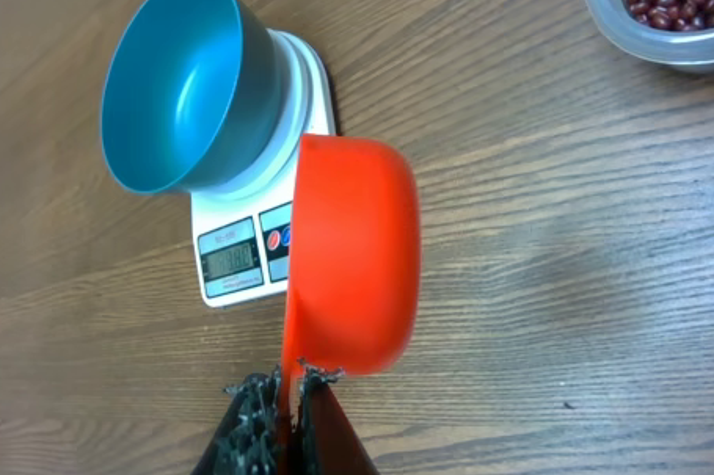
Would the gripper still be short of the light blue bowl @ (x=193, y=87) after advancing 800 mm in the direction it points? nope
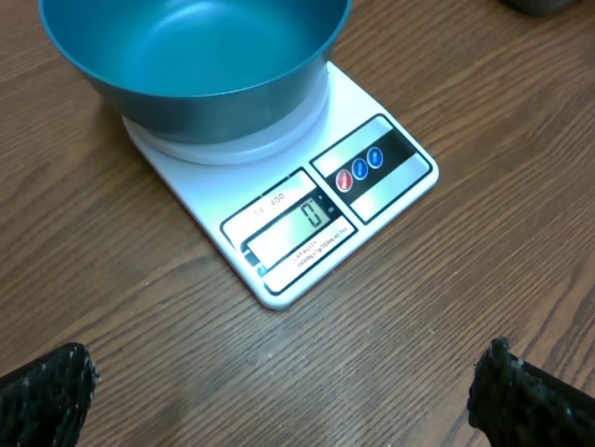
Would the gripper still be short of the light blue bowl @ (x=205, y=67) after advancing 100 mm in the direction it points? yep
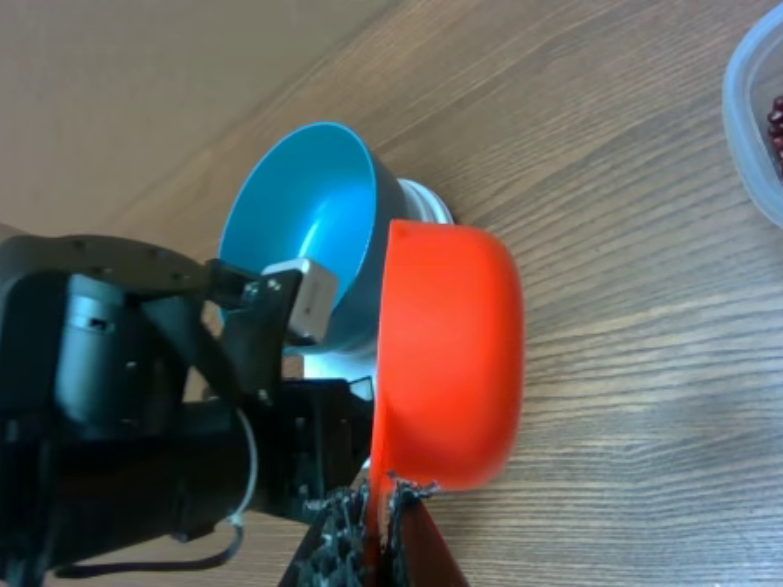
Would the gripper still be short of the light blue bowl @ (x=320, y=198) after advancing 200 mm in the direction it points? yep
